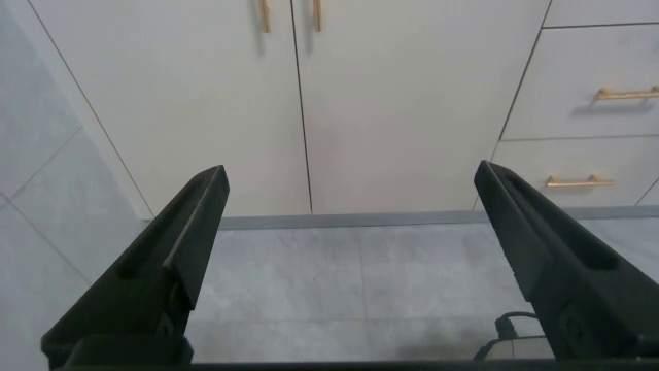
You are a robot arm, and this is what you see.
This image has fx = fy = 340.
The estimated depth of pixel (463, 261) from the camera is 95.7 centimeters.
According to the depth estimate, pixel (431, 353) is 77.8 centimeters from the camera.
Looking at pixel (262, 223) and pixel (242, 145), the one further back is pixel (262, 223).
